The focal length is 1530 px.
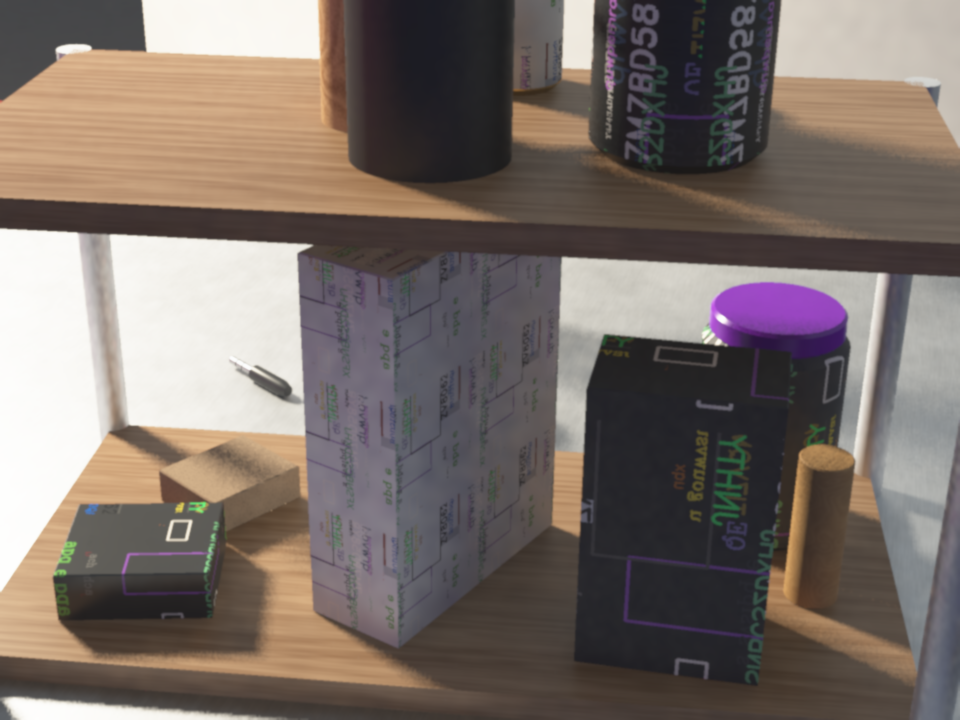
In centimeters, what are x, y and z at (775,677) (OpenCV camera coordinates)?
(15.3, 16.4, 79.4)

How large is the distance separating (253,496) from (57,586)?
139 mm

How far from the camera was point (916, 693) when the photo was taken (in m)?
0.749

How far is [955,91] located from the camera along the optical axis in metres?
1.562

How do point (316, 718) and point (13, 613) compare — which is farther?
point (13, 613)

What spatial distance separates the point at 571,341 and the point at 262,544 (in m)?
0.374

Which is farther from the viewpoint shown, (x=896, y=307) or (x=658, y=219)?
(x=896, y=307)

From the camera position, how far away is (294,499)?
0.946 m

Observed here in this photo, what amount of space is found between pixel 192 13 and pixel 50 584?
3.383 ft

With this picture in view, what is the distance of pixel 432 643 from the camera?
2.680 feet

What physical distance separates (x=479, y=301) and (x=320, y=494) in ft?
0.431

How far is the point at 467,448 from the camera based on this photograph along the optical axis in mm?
817

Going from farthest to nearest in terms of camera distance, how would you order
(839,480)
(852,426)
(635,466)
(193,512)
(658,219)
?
(852,426)
(193,512)
(839,480)
(635,466)
(658,219)

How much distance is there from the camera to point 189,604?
0.830 meters

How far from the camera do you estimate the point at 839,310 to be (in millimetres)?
868

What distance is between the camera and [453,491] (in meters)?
0.816

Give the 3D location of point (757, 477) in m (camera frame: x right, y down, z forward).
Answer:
(0.133, 0.056, 0.734)
